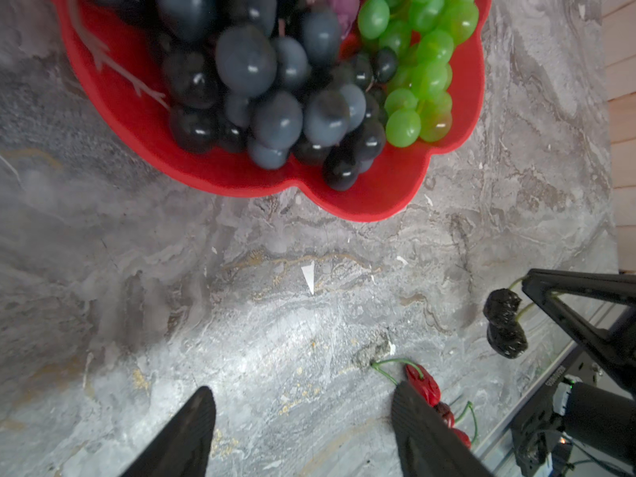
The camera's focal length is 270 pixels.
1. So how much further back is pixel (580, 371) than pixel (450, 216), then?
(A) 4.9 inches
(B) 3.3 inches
A
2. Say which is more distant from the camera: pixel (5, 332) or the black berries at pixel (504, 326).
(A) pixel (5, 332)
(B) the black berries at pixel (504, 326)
B
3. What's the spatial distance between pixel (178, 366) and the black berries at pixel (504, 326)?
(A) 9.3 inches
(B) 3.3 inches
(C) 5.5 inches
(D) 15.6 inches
A
